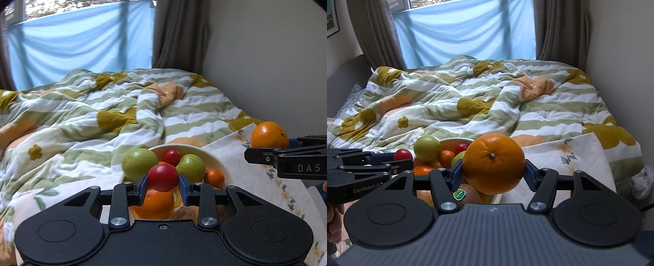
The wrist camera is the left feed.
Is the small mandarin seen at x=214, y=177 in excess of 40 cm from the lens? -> no
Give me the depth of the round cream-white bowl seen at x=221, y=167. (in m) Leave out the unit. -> 0.252
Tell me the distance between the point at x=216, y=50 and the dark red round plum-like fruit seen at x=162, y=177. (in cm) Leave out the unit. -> 118.9
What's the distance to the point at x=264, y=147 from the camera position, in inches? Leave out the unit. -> 5.5
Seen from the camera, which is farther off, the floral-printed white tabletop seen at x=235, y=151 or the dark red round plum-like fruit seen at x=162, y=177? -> floral-printed white tabletop
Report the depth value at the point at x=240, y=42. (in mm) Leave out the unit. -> 742
